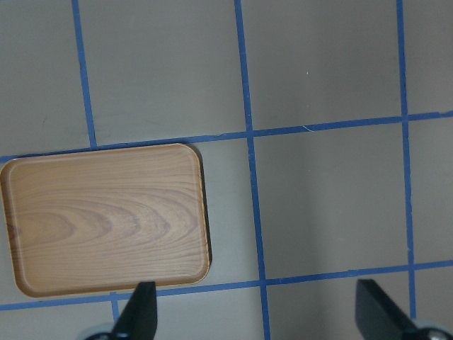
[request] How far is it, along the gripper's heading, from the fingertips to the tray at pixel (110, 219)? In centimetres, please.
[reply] 35.4 cm.
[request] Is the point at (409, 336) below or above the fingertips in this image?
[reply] Below.
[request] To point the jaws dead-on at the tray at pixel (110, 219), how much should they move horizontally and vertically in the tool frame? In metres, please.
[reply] 0.202 m left, then 0.060 m down.
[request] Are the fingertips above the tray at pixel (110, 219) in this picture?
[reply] No.
